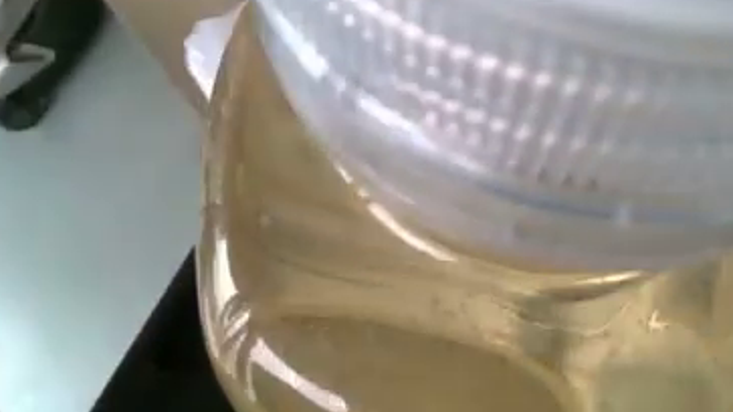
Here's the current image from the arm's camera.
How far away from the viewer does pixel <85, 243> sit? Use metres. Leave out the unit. 1.77
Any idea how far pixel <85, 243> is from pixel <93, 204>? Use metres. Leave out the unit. 0.11
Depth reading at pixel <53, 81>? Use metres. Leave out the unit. 1.97
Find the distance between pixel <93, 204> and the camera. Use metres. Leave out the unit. 1.80
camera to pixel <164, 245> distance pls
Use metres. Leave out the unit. 1.63
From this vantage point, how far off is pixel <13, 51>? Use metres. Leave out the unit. 1.84
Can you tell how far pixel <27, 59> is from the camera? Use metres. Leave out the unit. 1.87
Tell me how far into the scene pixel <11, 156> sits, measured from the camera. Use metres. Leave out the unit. 2.05
